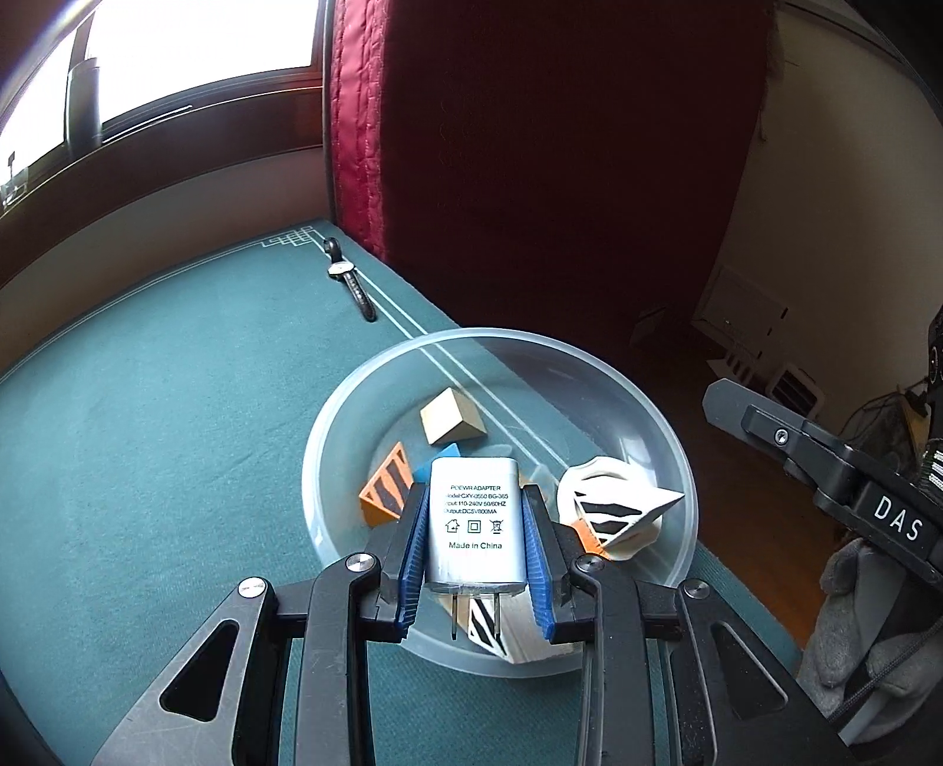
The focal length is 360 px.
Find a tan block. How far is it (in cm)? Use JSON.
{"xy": [450, 415], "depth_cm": 23.1}
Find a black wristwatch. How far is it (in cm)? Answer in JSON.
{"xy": [350, 283], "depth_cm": 33.4}
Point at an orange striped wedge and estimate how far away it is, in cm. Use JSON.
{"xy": [386, 489], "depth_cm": 17.4}
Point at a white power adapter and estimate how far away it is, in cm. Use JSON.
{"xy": [475, 518], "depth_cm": 10.2}
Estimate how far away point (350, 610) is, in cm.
6.1
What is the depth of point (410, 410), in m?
0.252
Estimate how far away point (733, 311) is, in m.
1.368
